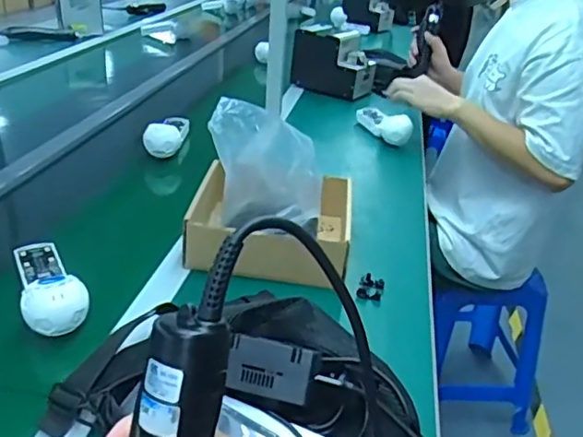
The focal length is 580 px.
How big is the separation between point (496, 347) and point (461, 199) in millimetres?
639

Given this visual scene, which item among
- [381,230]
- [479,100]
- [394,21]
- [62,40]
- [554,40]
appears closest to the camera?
[381,230]

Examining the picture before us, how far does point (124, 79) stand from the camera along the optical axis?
6.941 ft

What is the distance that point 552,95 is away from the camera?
3.478ft

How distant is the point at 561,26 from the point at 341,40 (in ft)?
1.76

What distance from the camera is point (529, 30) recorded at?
44.27 inches

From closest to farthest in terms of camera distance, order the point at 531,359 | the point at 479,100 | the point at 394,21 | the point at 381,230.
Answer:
the point at 381,230, the point at 479,100, the point at 531,359, the point at 394,21

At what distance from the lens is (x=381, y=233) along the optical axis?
0.90 meters

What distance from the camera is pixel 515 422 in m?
1.47

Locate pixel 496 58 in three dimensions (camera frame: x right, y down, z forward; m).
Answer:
(0.416, -0.325, 1.186)

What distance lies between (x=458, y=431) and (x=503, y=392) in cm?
15.1

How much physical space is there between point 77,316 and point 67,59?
1528 millimetres

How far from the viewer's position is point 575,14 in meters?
1.06

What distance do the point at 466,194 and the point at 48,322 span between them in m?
0.96

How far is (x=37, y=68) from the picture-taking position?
186.9cm

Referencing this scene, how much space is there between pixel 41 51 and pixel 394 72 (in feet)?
3.64

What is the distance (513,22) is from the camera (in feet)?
3.92

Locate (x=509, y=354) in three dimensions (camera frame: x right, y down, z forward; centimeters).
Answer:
(61.8, 38.5, 165.6)

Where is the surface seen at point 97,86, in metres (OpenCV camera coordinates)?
(-0.646, -0.441, 1.946)

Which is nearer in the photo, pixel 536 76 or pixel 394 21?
pixel 536 76

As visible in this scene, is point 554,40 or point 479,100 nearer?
point 554,40

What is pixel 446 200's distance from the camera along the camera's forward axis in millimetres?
1311

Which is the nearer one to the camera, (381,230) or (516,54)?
(381,230)
